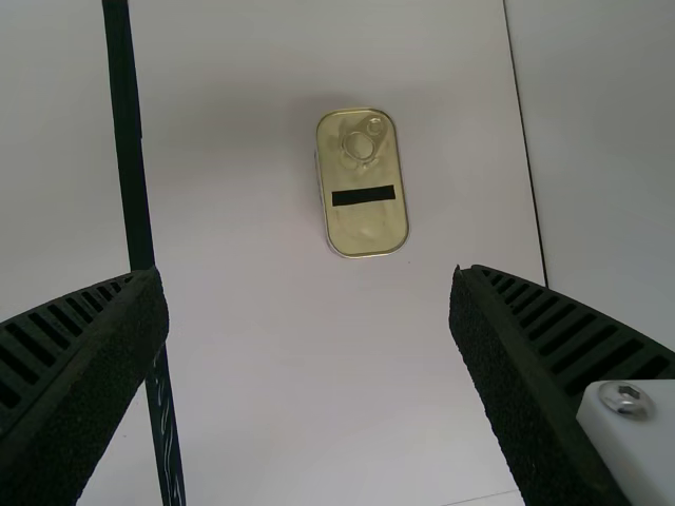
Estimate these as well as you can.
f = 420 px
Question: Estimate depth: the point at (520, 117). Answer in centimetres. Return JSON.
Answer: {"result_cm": 34.3}

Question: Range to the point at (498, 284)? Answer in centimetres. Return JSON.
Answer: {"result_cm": 10.3}

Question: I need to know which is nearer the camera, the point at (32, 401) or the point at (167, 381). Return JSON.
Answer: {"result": "point at (32, 401)"}

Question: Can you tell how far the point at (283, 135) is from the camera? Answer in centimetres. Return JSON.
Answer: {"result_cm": 32.3}

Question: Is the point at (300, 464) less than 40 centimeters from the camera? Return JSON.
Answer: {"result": true}

